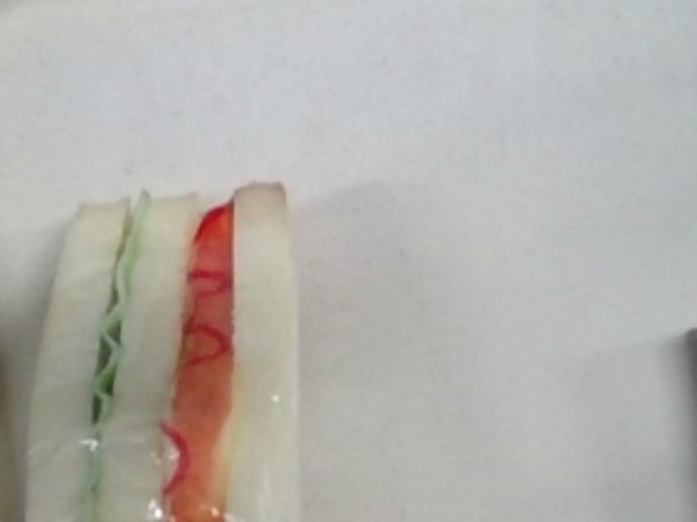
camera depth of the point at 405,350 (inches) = 9.4
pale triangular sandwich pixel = 166,508
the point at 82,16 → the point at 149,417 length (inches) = 4.3
